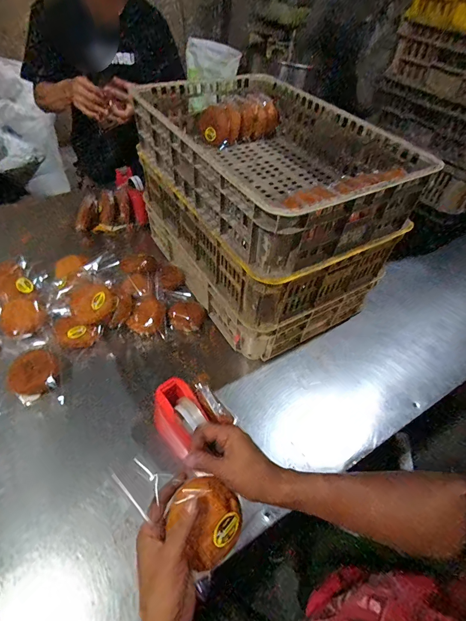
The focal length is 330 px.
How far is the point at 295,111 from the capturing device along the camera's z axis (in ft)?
2.852

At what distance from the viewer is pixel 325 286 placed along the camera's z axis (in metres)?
0.694

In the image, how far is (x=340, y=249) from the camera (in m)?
0.614

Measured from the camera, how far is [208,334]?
2.733 ft

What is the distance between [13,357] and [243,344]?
522 mm

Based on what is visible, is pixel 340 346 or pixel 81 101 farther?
pixel 81 101

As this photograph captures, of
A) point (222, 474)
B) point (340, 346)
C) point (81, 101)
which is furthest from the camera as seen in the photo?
point (81, 101)

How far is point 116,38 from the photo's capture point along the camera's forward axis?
105.2 centimetres

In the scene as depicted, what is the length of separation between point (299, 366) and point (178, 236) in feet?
1.417

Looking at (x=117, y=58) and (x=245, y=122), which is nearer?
(x=245, y=122)

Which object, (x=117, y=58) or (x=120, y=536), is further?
(x=117, y=58)

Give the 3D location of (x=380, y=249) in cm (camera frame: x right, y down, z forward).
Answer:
(30.6, -12.8, 69.1)

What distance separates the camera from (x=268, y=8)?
2199mm

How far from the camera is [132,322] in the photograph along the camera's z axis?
0.791 meters

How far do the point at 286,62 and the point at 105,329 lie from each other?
7.973 ft

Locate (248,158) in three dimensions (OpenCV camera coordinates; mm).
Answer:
(40, -402, 880)

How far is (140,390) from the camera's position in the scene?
0.728 metres

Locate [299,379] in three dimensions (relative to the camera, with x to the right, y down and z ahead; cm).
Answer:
(15.1, 15.7, 75.8)

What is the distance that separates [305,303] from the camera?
2.299 feet

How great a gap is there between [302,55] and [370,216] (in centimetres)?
216.2

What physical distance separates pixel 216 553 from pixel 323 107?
909mm

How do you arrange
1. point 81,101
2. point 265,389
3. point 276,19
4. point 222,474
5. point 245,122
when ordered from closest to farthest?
1. point 222,474
2. point 265,389
3. point 245,122
4. point 81,101
5. point 276,19

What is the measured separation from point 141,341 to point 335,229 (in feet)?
1.624
